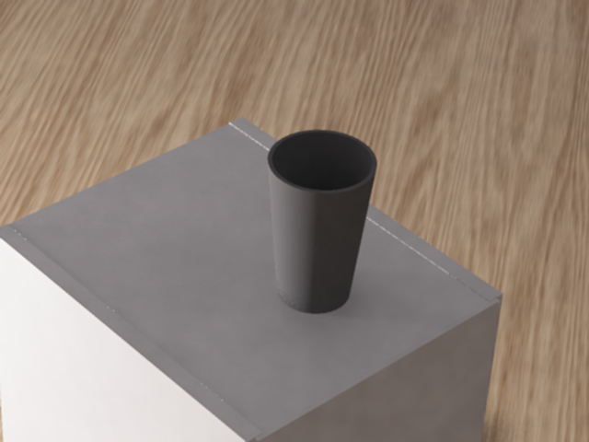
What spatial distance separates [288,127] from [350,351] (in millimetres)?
1244

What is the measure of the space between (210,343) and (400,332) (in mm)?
129

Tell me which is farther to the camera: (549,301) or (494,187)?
(494,187)

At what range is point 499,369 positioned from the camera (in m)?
2.136

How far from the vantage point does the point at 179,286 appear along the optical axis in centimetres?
131.9

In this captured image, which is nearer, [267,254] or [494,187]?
[267,254]

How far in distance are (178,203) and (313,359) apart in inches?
7.60

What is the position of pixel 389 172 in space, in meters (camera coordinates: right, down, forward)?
(0.121, -0.061, 2.428)

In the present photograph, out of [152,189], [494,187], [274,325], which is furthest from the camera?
[494,187]

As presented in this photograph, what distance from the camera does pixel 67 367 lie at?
53.09 inches

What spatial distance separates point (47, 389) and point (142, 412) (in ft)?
0.409

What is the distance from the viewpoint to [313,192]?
1228 mm

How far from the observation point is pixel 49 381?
1380 millimetres

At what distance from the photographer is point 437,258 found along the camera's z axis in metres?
1.357

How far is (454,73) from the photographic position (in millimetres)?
2623

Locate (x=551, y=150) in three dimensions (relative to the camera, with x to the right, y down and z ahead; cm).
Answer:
(33.5, -9.2, 248.5)

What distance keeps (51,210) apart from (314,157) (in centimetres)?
21.2

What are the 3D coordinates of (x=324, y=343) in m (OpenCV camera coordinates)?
(0.020, 0.082, 1.278)

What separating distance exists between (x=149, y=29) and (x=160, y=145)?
284 mm

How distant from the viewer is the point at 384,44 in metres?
2.674

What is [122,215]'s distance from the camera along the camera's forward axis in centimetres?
138.1

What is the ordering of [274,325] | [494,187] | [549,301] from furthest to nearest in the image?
[494,187], [549,301], [274,325]

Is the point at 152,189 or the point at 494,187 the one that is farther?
the point at 494,187
